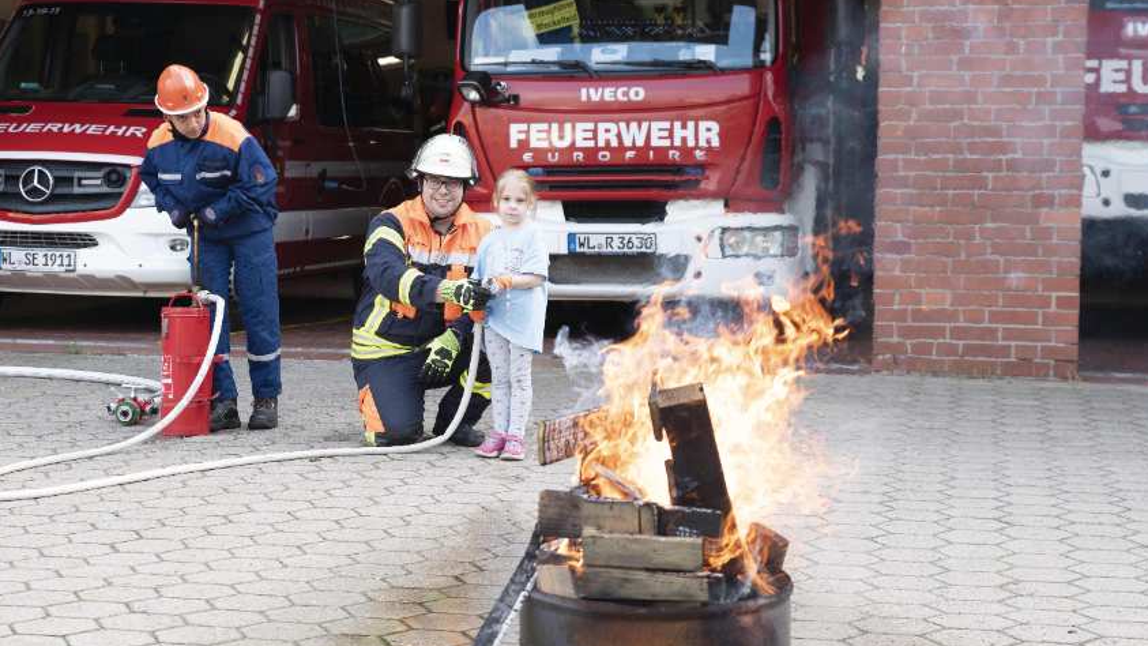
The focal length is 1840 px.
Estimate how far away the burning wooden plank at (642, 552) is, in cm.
431.6
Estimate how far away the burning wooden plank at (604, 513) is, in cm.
462.1
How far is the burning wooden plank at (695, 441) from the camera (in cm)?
461.7
